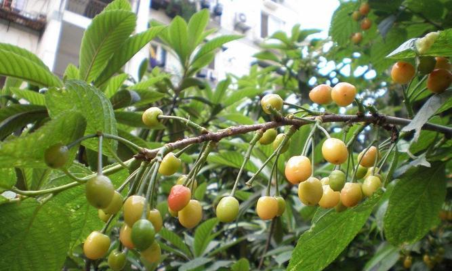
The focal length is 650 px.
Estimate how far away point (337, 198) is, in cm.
31.2
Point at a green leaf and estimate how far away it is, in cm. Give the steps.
Location: (415, 204)
Edges: (393, 243), (438, 163)
Span in pixels = √((438 - 393)² + (243 - 163)²) = 92 px
Actual span ≈ 5.0 cm
Depth = focal length × actual span / span in pixels = 650 × 5.0 / 92 = 35.3 cm
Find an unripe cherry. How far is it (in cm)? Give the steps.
Location: (298, 169)
Edges: (288, 180), (307, 158)
Span in pixels = √((307 - 288)² + (180 - 158)²) = 29 px
Actual span ≈ 1.3 cm
Depth = focal length × actual span / span in pixels = 650 × 1.3 / 29 = 29.1 cm
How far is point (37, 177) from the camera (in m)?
0.40
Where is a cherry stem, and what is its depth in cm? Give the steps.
Location: (247, 158)
Edges: (230, 195), (259, 130)
Span in pixels = √((259 - 230)² + (195 - 130)²) = 71 px
Actual span ≈ 3.3 cm
Depth = focal length × actual span / span in pixels = 650 × 3.3 / 71 = 30.2 cm
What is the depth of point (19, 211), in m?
0.28
